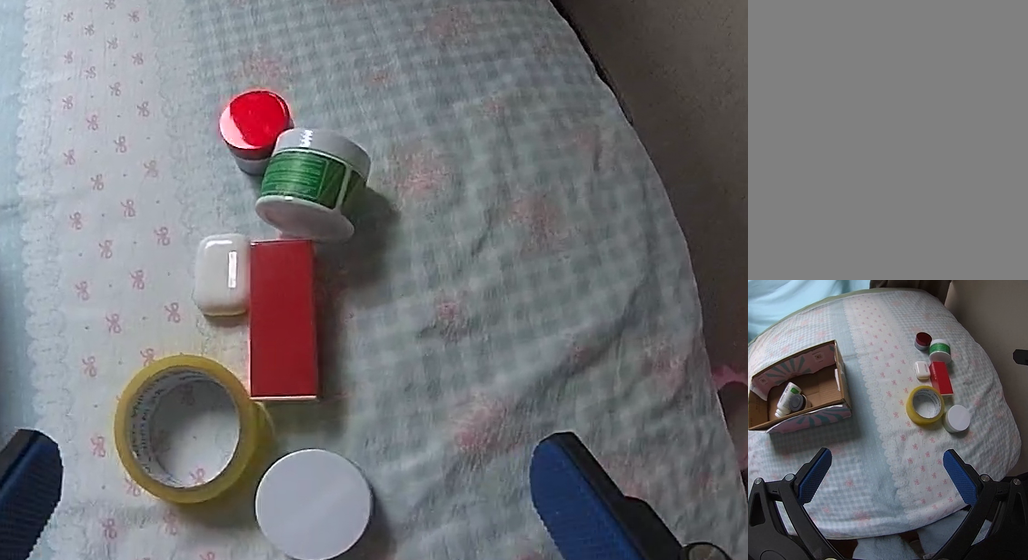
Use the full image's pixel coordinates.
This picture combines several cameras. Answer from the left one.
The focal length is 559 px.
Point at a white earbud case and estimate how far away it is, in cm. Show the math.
Pixel: (219, 274)
Opposite edges: (221, 317), (222, 235)
Size in pixels = √((222 − 221)² + (317 − 235)²) = 82 px
True size ≈ 5.8 cm
Depth = focal length × true size ÷ size in pixels = 559 × 5.8 ÷ 82 = 39.5 cm
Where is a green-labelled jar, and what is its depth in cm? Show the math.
Pixel: (313, 180)
Opposite edges: (297, 237), (328, 130)
Size in pixels = √((328 − 297)² + (237 − 130)²) = 111 px
True size ≈ 7.4 cm
Depth = focal length × true size ÷ size in pixels = 559 × 7.4 ÷ 111 = 37.3 cm
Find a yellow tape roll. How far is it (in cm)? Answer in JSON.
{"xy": [192, 438], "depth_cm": 37.6}
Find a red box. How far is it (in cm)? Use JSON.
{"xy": [283, 316], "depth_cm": 35.4}
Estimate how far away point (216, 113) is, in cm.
44.7
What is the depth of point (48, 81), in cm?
48.2
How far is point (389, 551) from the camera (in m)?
0.325
